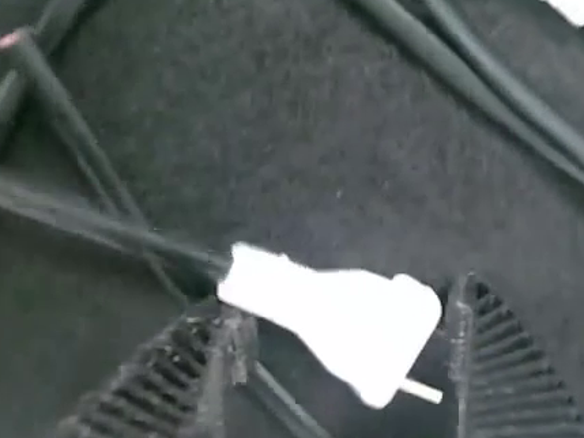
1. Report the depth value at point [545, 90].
Depth: 116 mm.
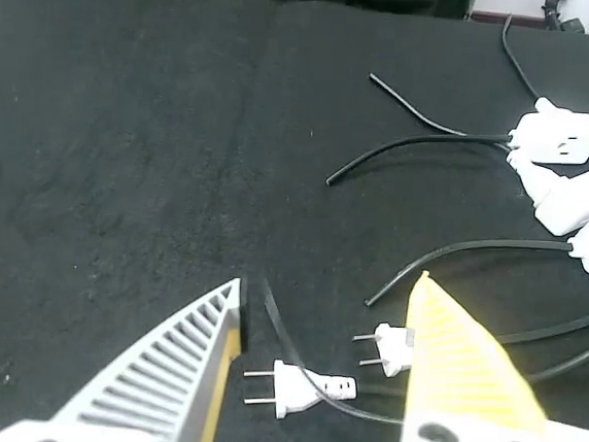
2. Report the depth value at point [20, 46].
Depth: 354 mm.
